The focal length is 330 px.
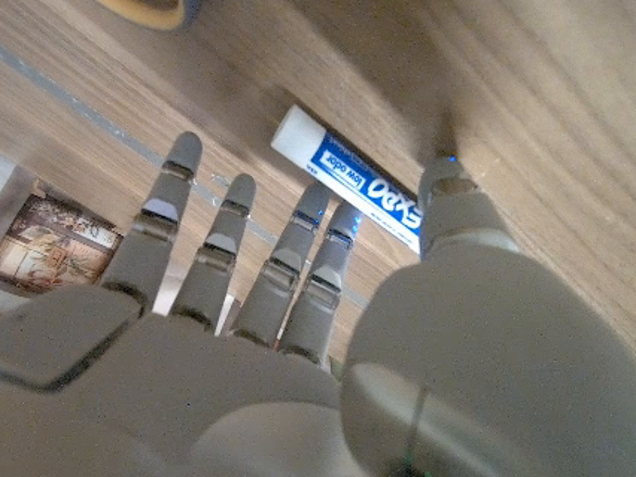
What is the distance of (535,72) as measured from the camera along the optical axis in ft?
0.356

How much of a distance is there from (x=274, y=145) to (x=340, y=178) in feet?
0.103

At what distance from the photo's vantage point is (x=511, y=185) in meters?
0.143

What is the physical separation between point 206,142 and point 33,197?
366 millimetres

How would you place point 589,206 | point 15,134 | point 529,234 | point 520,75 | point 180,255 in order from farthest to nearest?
1. point 180,255
2. point 15,134
3. point 529,234
4. point 589,206
5. point 520,75

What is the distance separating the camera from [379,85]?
0.127 meters

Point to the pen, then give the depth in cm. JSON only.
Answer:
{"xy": [359, 176], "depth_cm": 15.1}

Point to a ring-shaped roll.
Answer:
[139, 2]

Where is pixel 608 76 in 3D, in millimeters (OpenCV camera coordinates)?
(76, -39, 104)

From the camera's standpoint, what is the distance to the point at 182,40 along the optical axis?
138 millimetres

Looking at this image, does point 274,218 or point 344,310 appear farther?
point 344,310

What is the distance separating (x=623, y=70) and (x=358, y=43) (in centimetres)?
7.0

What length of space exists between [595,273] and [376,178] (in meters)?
0.106

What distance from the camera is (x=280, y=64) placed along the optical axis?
132 millimetres

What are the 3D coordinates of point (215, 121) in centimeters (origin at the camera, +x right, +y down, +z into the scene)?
(-5.5, -5.7, 17.2)

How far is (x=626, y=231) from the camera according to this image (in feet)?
0.473

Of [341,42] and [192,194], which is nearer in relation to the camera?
[341,42]

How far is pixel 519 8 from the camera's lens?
0.097 m

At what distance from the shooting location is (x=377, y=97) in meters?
0.131
